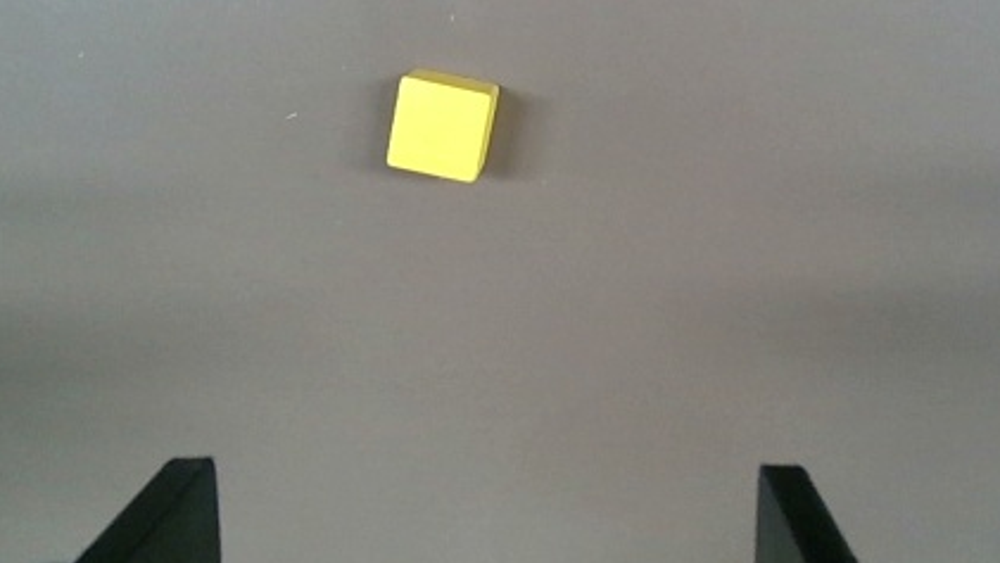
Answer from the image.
Tell me how to nudge the arm so it's aiming right at the small bright yellow cube near [442, 119]. Use cm. Tell me briefly. -> Move the gripper 4.7 centimetres left and 3.9 centimetres up.
Forward distance along the gripper's pointing direction, fingertips to the small bright yellow cube near [442, 119] (cm)? Tell me briefly. -> Close to 33.3 centimetres.
